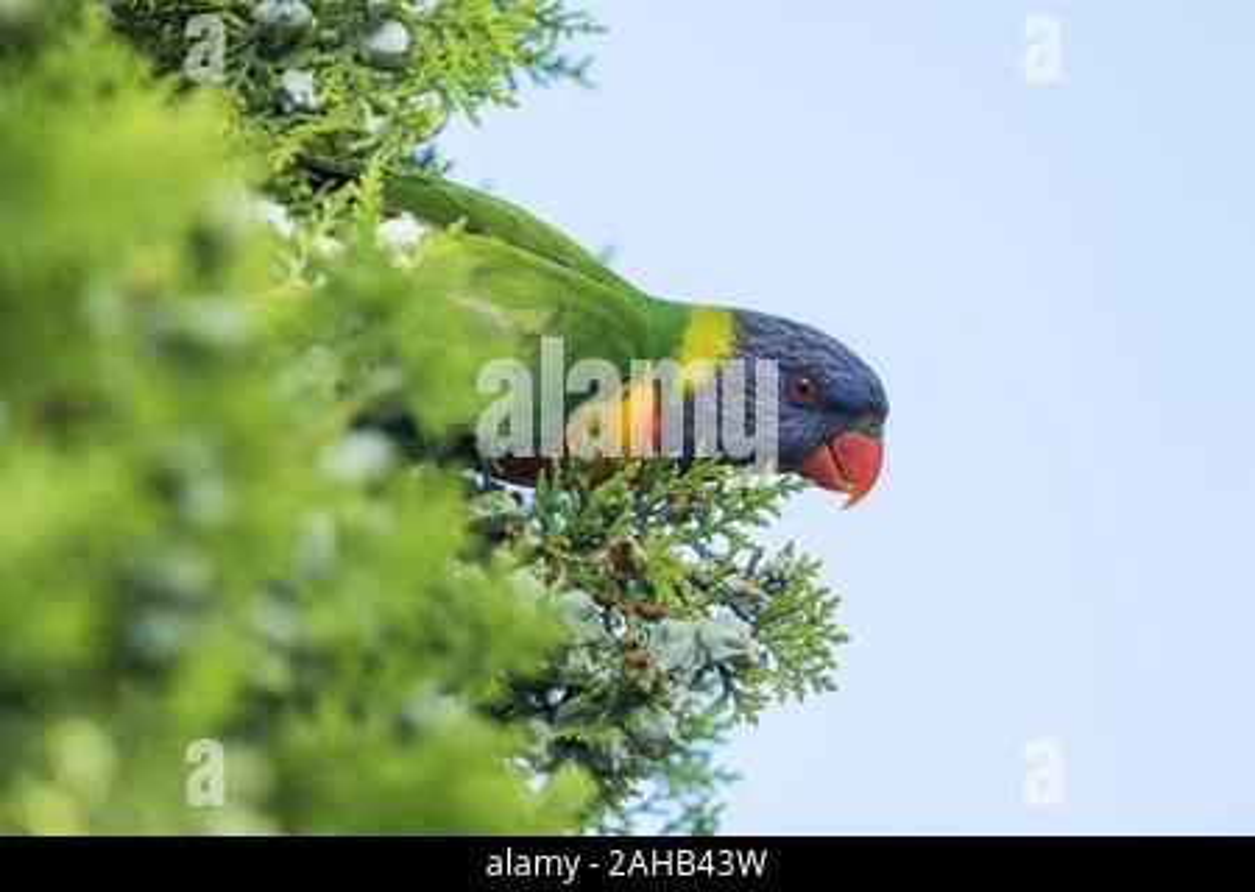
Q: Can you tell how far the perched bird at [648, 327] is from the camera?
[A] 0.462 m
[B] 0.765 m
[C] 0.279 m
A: B
